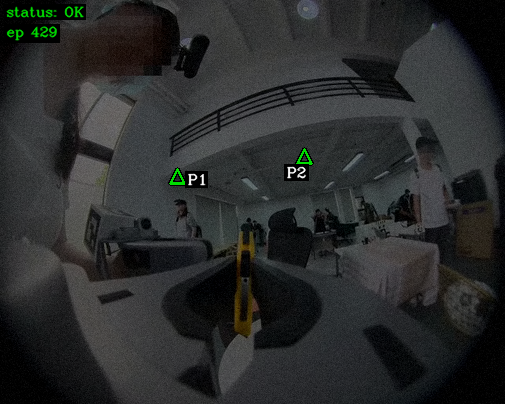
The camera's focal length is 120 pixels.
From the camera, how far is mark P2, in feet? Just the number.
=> 9.2
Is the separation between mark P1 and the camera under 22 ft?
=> yes
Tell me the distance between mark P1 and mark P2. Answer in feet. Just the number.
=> 11.1
